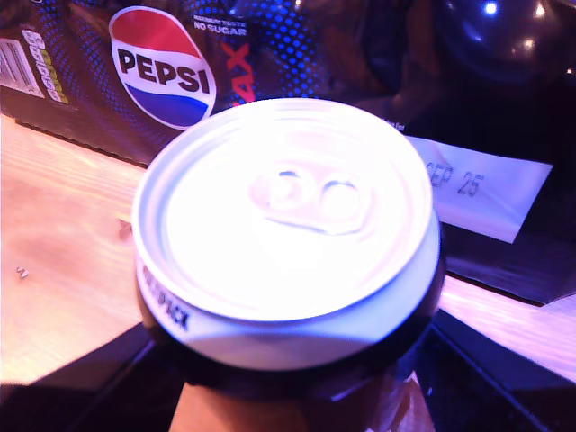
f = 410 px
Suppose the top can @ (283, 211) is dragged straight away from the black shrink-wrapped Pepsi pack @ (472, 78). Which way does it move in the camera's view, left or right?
Left
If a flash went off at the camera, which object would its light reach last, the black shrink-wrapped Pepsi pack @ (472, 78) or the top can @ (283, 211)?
The black shrink-wrapped Pepsi pack
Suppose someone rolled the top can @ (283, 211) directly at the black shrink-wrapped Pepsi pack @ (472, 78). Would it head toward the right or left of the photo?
Right
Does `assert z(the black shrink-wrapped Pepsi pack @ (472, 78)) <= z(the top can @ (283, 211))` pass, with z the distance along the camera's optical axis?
No
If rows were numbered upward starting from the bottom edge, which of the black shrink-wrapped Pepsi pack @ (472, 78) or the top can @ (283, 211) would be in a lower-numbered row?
The top can
